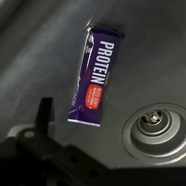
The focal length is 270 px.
Measured from the camera, pixel 129,143 is 434 millimeters away.
Measured in 3D, the distance from pixel 83,64 to pixel 20,1 is 113 millimeters.
Subtracting the depth of pixel 20,1 from that of pixel 128,109 gives 117 millimeters.
